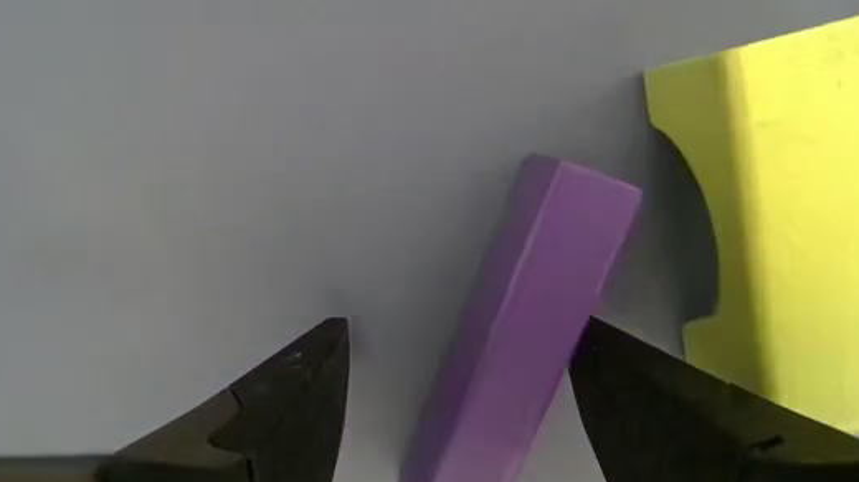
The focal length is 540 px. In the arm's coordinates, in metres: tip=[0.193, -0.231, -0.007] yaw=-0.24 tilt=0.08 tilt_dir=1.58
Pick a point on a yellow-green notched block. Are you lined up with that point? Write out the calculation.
Yellow-green notched block: pixel (795, 116)
Where the gripper would land: (458, 341)
Error right in the image ≈ 0.042 m
Error up in the image ≈ 0.045 m
Image right, in the arm's axes = (cos(yaw), sin(yaw)) = (cos(-0.24), sin(-0.24)) = (0.971, -0.238)
Image up, in the arm's axes = (-sin(yaw), cos(yaw)) = (0.238, 0.971)
Move = error right · image right + error up · image up = 0.042 · (0.971, -0.238) + 0.045 · (0.238, 0.971) = (0.051, 0.034) m
Goal = tip + move = (0.193, -0.231) + (0.051, 0.034) = (0.244, -0.197) m
Length of the move = √(0.051² + 0.034²) = 0.061 m
Lined up (within 0.02 m)? 0.061 ≥ 0.02, so no
